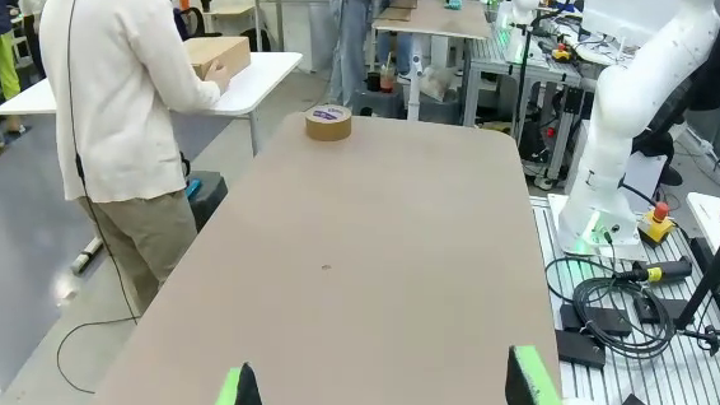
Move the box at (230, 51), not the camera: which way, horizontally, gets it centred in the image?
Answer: Right.
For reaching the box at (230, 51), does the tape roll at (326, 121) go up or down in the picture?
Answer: Up.
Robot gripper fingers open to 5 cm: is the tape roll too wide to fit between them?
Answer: Yes.
